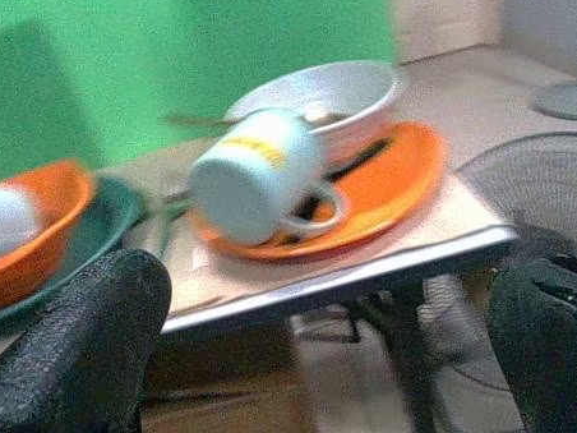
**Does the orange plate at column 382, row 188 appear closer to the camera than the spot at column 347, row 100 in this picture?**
yes

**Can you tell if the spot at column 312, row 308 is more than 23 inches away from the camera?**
no

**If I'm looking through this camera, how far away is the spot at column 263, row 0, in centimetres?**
58

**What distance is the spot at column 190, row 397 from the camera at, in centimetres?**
52

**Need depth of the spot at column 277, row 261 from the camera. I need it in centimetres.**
36

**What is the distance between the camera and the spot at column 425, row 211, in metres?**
0.39

